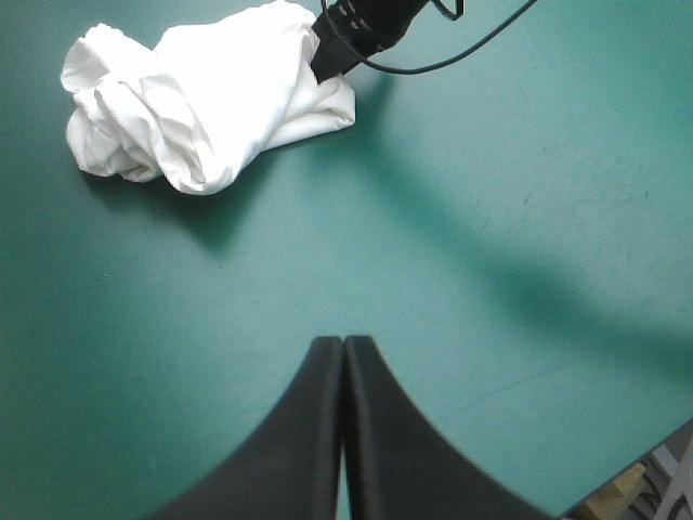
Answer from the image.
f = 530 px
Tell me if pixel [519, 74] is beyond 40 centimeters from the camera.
Yes.
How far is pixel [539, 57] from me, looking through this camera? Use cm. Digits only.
59.8
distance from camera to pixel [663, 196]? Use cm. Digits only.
52.7
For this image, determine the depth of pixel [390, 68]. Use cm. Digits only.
54.4
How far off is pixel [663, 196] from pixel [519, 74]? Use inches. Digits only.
7.5
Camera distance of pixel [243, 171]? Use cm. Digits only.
48.6
